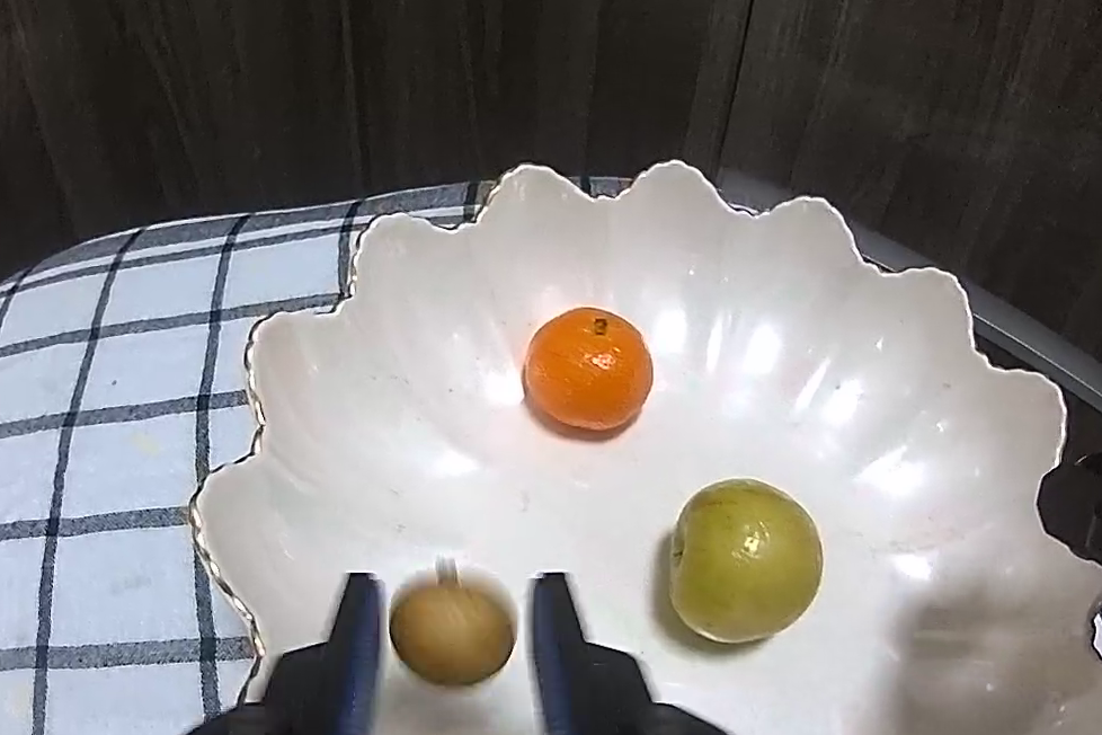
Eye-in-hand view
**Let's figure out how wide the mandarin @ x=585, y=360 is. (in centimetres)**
4.5

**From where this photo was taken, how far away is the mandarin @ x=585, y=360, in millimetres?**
234

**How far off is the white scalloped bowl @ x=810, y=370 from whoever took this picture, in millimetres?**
255

